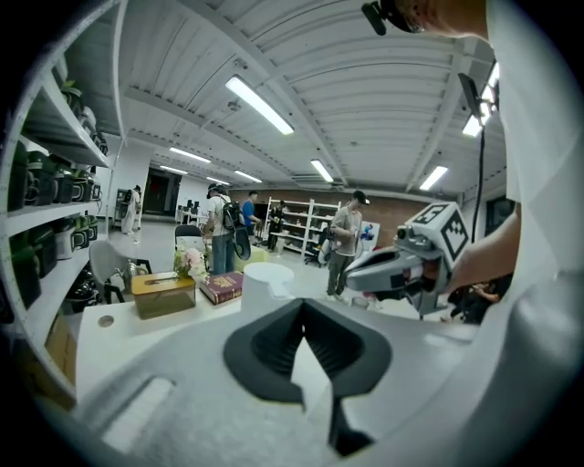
Report the depth value at pixel (264, 150). (in centimeters) Reply in plain English. -> The camera sees pixel (264, 150) at a depth of 336 cm.
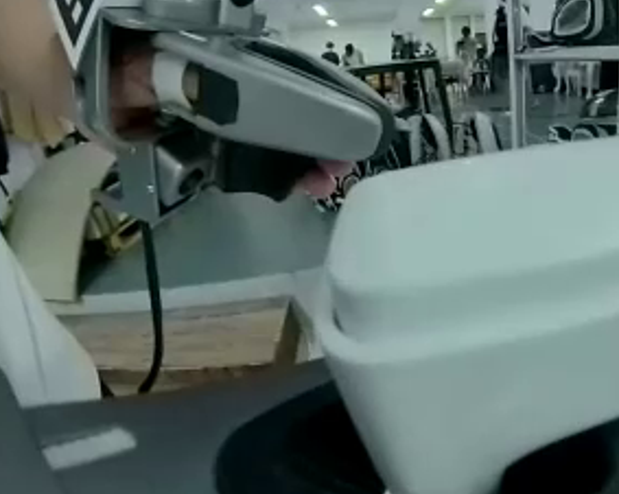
Report the depth value at pixel (206, 357). (in centimeters) Reply in plain English. -> The camera sees pixel (206, 357) at a depth of 129 cm.
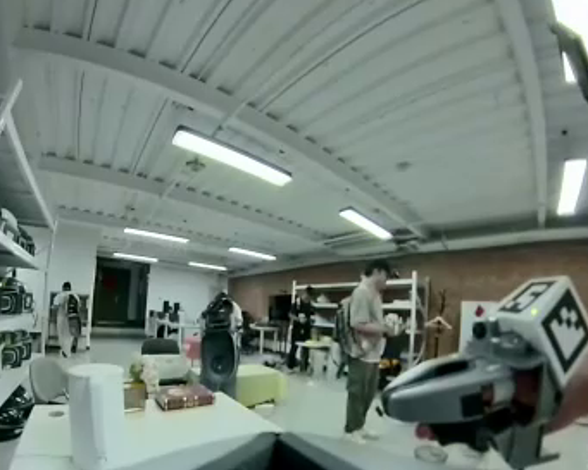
Report the depth value at pixel (307, 260). (in centimeters) Reply in plain English. -> The camera sees pixel (307, 260) at a depth of 546 cm.
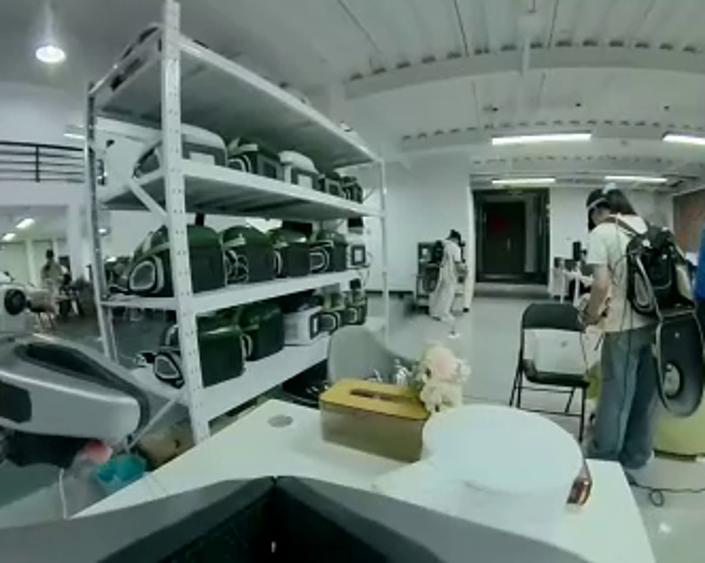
Report the depth value at pixel (253, 283). (in centimeters) Reply in plain English. -> The camera sees pixel (253, 283) at a depth of 135 cm.
